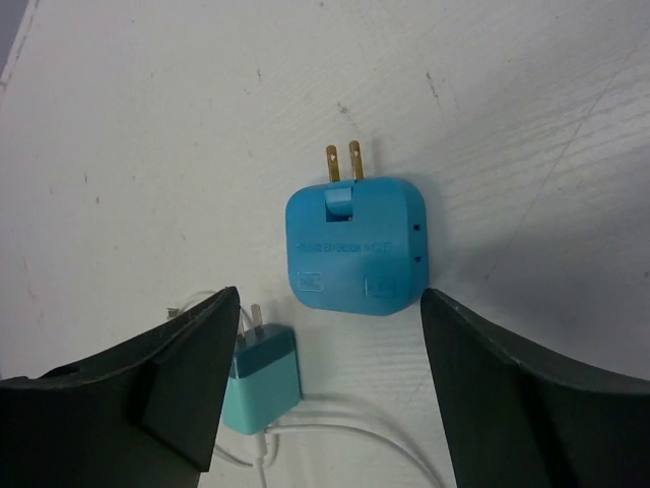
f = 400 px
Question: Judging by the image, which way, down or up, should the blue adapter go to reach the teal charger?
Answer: Down.

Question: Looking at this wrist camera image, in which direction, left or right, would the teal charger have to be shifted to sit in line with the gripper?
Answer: Right.

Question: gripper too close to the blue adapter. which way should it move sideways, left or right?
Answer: Left.

